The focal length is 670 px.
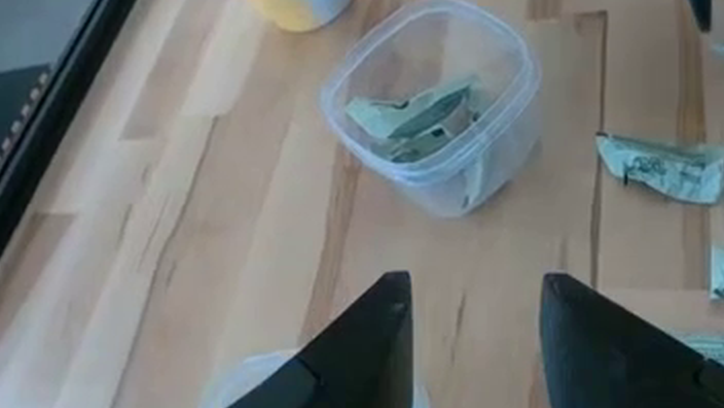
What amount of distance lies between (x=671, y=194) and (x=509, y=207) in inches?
2.74

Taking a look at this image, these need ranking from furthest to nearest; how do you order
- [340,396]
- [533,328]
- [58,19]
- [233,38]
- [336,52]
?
[58,19]
[233,38]
[336,52]
[533,328]
[340,396]

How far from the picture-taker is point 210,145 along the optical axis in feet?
1.32

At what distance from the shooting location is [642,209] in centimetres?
27.0

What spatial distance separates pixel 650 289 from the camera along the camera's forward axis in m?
0.25

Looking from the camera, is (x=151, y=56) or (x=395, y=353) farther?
(x=151, y=56)

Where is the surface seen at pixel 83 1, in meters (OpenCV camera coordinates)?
(-0.987, -0.723, 2.433)

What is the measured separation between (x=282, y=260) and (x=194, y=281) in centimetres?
5.1

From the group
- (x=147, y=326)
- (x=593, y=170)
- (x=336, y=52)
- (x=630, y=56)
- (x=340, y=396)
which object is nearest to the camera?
(x=340, y=396)

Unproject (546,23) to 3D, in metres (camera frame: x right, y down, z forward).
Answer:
(0.098, -0.096, 0.344)

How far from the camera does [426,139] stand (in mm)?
298

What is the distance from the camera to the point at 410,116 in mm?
293

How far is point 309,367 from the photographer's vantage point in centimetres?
7.3

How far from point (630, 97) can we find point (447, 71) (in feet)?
0.32

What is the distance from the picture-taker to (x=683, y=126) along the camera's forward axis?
281mm

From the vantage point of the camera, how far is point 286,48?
16.61 inches

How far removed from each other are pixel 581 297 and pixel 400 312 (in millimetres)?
27

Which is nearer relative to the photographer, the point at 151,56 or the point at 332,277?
the point at 332,277

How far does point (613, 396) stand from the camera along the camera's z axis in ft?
0.24

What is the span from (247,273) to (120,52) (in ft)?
0.79

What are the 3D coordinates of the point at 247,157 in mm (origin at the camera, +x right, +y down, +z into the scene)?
(-64, -26, 385)

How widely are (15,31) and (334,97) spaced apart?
8.557 feet

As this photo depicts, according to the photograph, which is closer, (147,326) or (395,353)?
(395,353)
